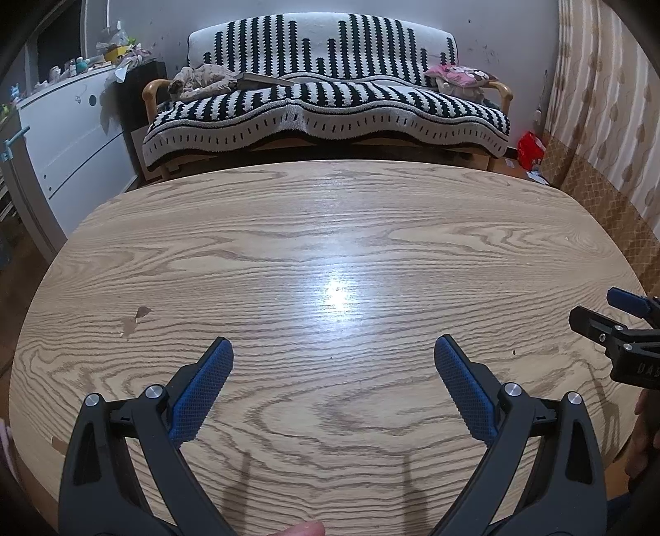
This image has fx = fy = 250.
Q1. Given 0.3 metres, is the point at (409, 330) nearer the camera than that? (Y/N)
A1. Y

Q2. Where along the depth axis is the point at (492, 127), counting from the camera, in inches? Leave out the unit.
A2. 34.0

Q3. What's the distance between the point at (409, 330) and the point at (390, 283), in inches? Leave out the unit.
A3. 2.0

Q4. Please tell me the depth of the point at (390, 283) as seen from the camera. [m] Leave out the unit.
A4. 0.232

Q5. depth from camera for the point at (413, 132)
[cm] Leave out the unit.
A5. 88.1

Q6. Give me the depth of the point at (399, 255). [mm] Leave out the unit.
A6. 256

